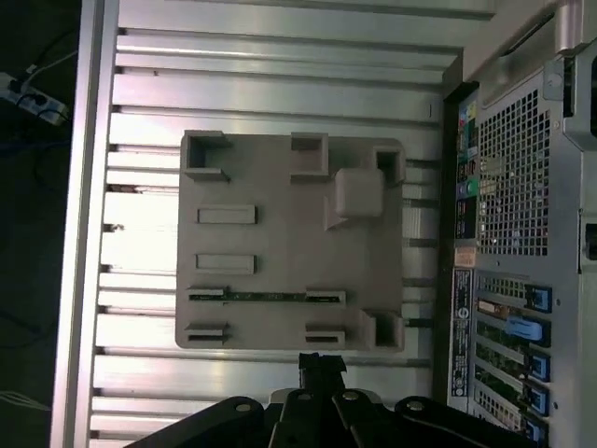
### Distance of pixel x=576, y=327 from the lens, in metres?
0.198 metres

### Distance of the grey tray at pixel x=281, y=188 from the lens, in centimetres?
35.7 centimetres

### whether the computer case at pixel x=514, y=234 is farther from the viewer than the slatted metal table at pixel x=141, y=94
No

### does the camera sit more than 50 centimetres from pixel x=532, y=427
No

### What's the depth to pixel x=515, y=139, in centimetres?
26.3 centimetres

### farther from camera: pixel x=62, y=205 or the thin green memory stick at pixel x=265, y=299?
Pixel x=62, y=205

